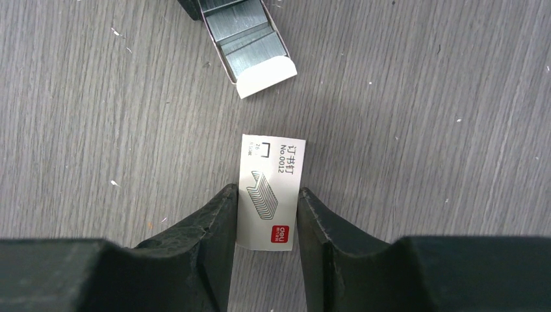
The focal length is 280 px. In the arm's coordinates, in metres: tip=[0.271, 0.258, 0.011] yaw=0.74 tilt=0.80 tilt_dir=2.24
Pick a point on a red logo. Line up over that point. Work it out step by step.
Red logo: pixel (280, 230)
Where the gripper would land: (266, 193)
Gap right in the picture ~ 0.006 m
Gap up in the picture ~ -0.015 m
Picture right, in the arm's axes = (cos(yaw), sin(yaw)) = (cos(0.74), sin(0.74)) = (0.738, 0.674)
Picture up, in the arm's axes = (-sin(yaw), cos(yaw)) = (-0.674, 0.738)
Move = gap right * picture right + gap up * picture up = 0.006 * (0.738, 0.674) + (-0.015) * (-0.674, 0.738) = (0.015, -0.007) m
Target = tip + move = (0.271, 0.258) + (0.015, -0.007) = (0.286, 0.251) m
Length of the move = sqrt(0.015**2 + (-0.007)**2) = 0.017 m
Already lined up (within 0.02 m)? 0.017 < 0.02, so yes
